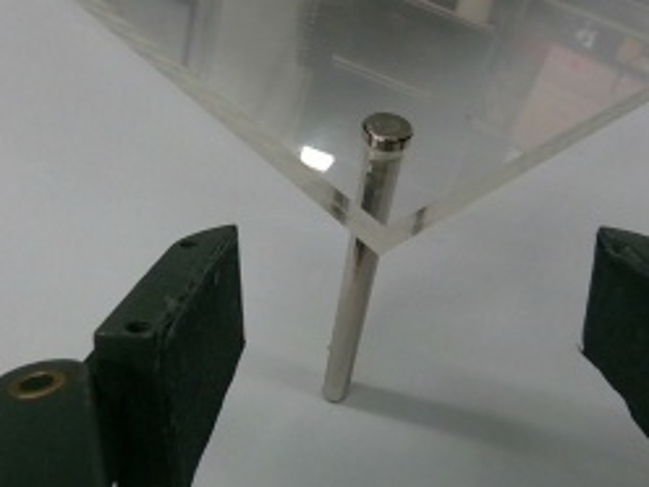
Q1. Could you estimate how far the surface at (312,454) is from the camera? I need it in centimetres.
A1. around 11.9 cm

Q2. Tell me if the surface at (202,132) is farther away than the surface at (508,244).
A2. yes

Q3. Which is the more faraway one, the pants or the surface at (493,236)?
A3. I can't spot any pants.

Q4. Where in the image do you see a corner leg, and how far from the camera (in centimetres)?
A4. (357,307), 10.1 cm

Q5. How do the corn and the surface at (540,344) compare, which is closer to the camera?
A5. I can't find the corn in this picture.

